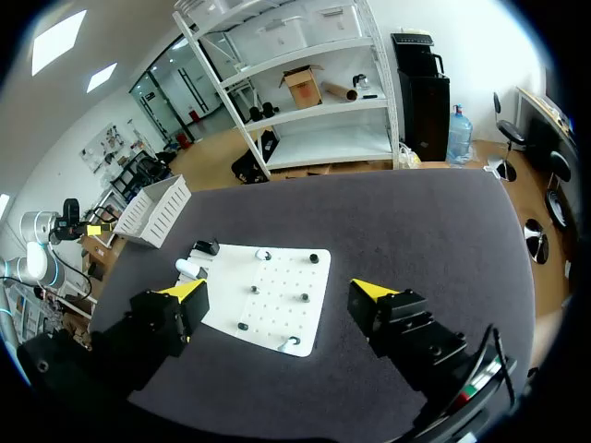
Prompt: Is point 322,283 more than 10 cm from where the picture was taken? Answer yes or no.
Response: Yes.

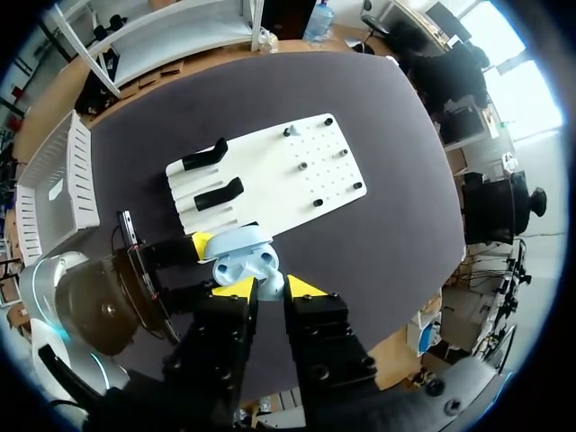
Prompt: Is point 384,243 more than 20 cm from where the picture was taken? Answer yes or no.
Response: Yes.

